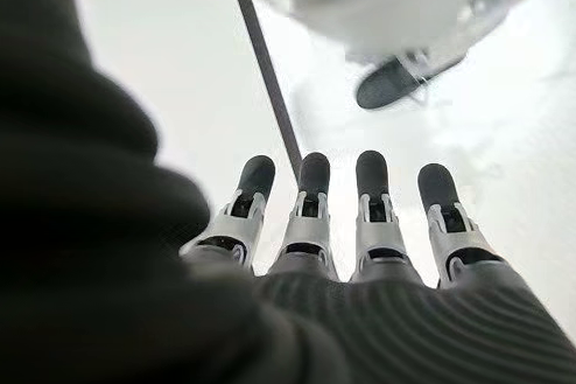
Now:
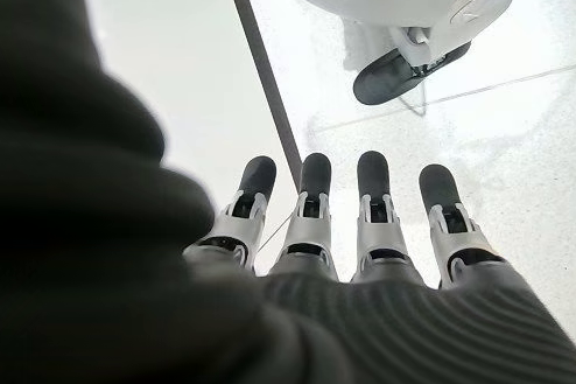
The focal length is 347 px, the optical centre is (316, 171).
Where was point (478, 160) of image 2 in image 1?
[476, 161]
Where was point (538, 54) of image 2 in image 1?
[534, 60]
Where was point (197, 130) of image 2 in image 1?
[206, 135]
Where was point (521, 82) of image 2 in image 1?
[518, 87]
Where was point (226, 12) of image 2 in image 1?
[233, 18]
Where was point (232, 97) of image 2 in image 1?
[239, 101]
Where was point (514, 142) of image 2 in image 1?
[510, 145]
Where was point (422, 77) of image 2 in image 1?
[421, 82]
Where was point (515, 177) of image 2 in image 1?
[511, 179]
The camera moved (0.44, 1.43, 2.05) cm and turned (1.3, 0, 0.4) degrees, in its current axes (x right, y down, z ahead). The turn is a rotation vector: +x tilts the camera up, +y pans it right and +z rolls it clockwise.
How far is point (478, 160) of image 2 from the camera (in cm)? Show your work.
Same point in image 1: (476, 161)
Lens distortion: small
Corrected for the turn = (476, 161) rotated by (-1.3, 0, -0.4) degrees = (476, 168)
Disparity in y = 168 - 160 = 8 px, too small to triangulate
Depth by eye ≈ 58.6 cm
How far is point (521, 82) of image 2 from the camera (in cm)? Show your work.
Same point in image 1: (518, 87)
Lens distortion: small
Corrected for the turn = (518, 87) rotated by (-1.3, 0, -0.4) degrees = (516, 94)
Disparity in y = 94 - 82 = 12 px
Pixels from centre = 94 - 171 = -77 px
Depth = (focal length × move down - pixels from centre × move ahead) / disparity = (347 × 1.43 - (-77) × 2.05) / 12 = (496.21 - (-157.85)) / 12 = 654.06 / 12 = 54.5 cm
